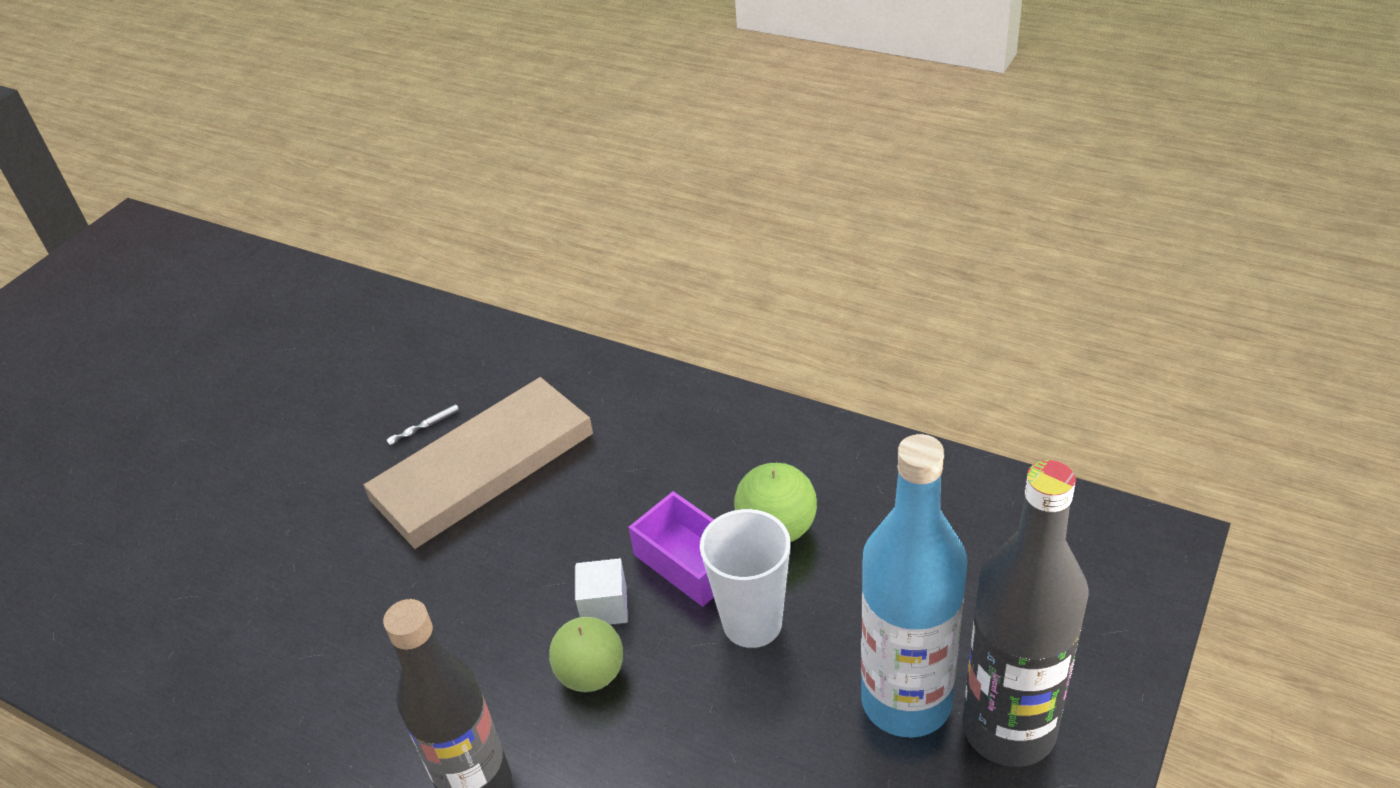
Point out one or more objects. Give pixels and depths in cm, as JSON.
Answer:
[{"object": "tray", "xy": [674, 545], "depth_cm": 116.0}]

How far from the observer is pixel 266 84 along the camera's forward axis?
3.48 meters

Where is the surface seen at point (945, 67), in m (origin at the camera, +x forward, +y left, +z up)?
(3.229, -0.651, 0.866)

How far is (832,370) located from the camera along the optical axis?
2419 millimetres

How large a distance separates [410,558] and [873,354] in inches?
56.30

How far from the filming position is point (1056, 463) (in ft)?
2.62

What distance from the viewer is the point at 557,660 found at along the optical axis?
1025mm

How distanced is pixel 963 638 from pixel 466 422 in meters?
0.55

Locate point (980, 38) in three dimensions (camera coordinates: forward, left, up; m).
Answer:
(3.143, -0.724, 0.918)

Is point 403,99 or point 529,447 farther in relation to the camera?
point 403,99

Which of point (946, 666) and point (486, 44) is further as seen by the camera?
point (486, 44)

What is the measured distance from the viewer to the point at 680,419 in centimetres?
128.7

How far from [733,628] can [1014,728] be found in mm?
251

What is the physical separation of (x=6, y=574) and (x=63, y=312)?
0.43m

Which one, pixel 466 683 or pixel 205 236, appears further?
pixel 205 236

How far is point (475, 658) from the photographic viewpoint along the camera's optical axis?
1089 mm

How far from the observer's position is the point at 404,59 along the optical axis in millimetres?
3521

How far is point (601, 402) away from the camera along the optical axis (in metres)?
1.32
